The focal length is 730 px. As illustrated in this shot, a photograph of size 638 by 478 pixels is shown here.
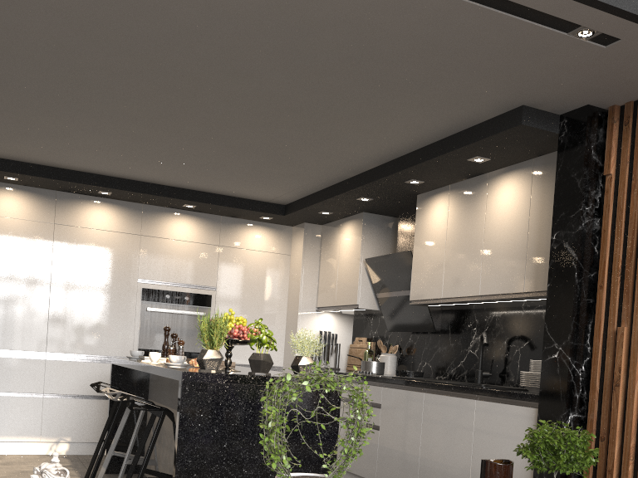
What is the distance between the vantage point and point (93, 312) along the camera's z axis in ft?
21.3

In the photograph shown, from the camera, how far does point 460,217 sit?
199 inches

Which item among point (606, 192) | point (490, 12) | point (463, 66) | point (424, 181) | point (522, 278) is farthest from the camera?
point (424, 181)

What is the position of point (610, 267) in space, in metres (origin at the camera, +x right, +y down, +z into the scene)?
(1.47, 0.14, 3.68)

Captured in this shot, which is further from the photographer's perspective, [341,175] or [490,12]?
[341,175]

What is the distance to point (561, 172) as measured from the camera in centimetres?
393

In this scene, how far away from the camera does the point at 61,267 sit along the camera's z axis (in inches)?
253

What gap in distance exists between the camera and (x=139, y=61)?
3.76m

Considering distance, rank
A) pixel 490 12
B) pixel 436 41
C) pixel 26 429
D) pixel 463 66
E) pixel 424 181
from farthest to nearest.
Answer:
pixel 26 429
pixel 424 181
pixel 463 66
pixel 436 41
pixel 490 12

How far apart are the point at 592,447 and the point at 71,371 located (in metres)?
4.54

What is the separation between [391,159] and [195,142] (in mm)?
1326

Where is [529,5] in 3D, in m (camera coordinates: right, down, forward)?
(0.79, -0.86, 2.91)

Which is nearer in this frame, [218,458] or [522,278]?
[218,458]

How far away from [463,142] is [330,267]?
276cm

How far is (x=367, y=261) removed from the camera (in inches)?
247

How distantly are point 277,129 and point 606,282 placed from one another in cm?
216

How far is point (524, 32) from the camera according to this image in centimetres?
313

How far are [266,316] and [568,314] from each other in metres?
3.93

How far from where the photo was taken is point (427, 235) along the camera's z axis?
5422 mm

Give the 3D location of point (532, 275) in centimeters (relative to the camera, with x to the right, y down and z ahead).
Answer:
(126, 22, 429)

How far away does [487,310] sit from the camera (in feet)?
17.4

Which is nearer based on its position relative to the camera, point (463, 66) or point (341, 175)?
point (463, 66)

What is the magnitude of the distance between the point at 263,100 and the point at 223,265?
3107mm
